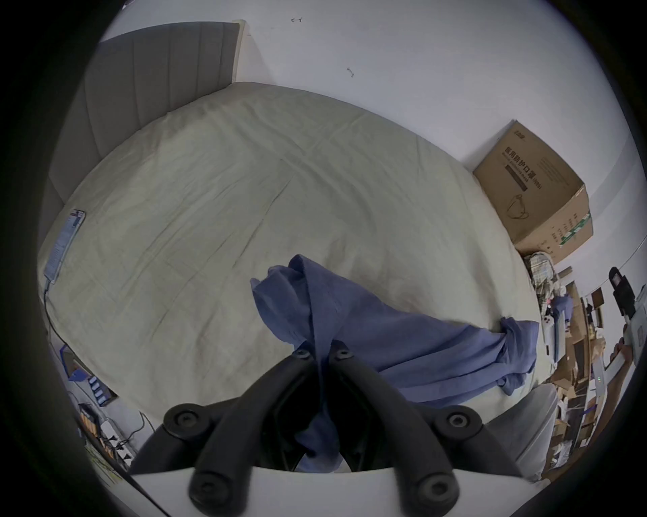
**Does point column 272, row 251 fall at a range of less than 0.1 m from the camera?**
no

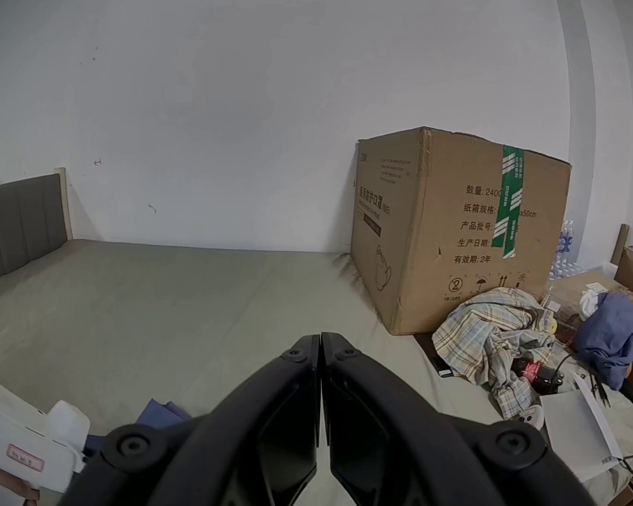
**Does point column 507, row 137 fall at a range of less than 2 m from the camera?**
yes

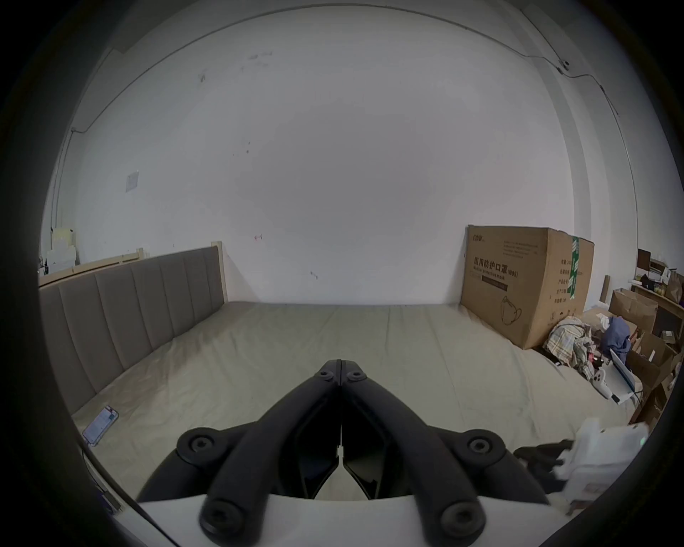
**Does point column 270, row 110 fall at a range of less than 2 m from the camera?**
yes

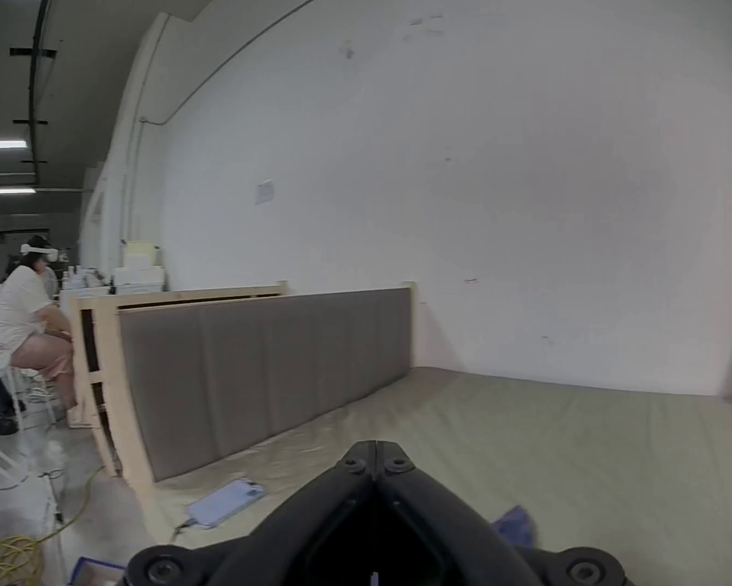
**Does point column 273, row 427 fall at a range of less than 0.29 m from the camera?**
no

